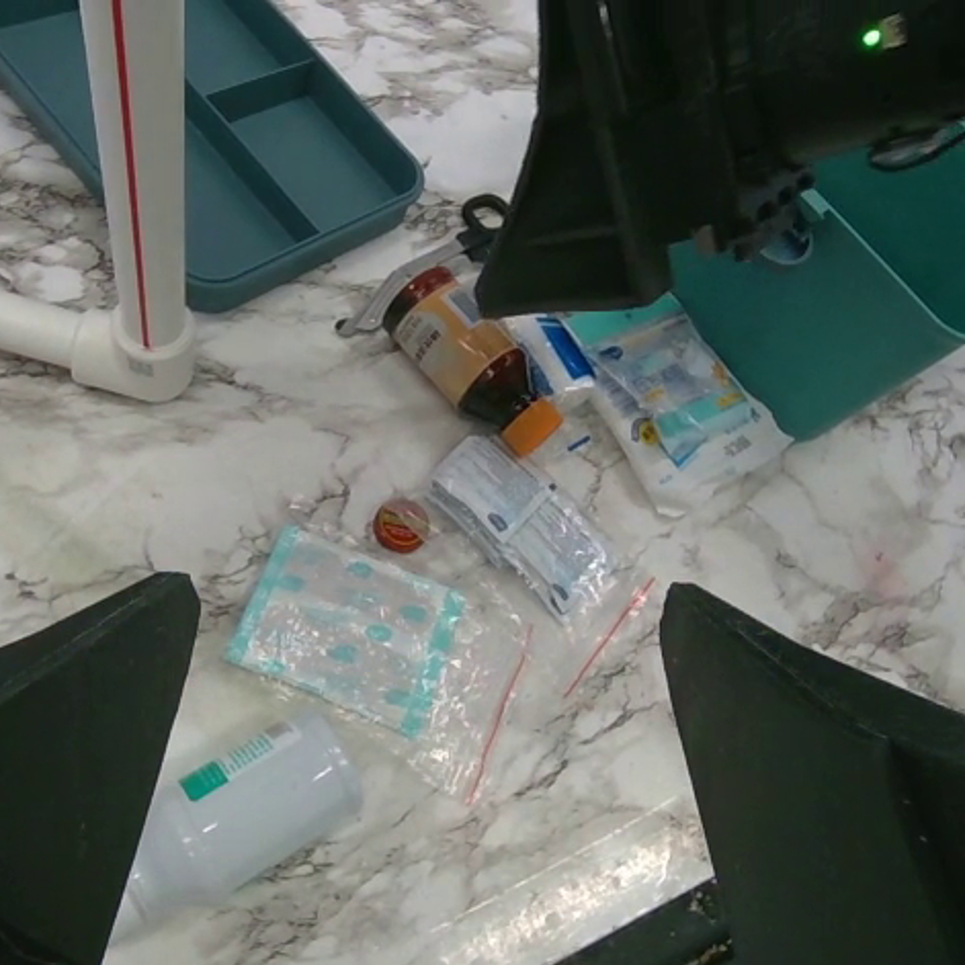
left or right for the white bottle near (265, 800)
Left, judging by the image.
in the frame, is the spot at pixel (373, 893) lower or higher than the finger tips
The spot at pixel (373, 893) is lower in the frame.
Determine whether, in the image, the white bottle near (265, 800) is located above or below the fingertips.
The white bottle near (265, 800) appears below the fingertips in the image.
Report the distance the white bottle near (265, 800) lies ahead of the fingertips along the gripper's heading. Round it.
2 centimetres or so.
